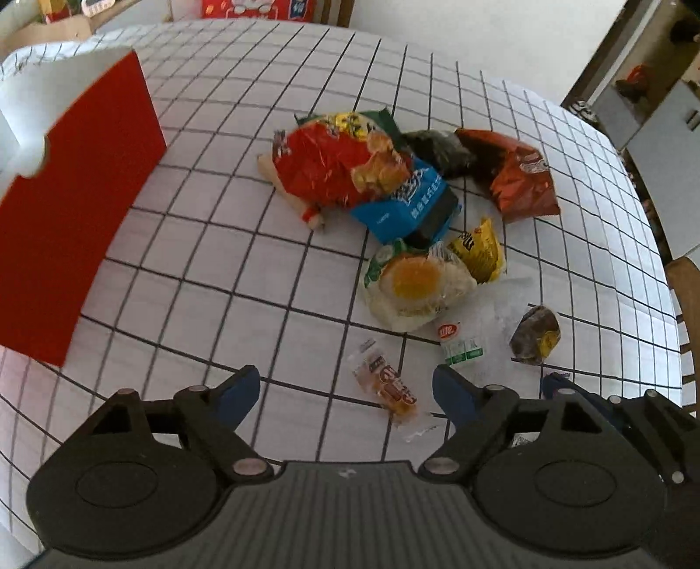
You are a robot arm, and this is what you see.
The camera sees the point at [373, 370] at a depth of 184 millimetres.
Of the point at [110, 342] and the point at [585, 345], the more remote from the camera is the point at [585, 345].
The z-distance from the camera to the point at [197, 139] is 246 millimetres.
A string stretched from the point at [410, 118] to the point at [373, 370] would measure 247 millimetres.
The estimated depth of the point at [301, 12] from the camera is 675 millimetres.
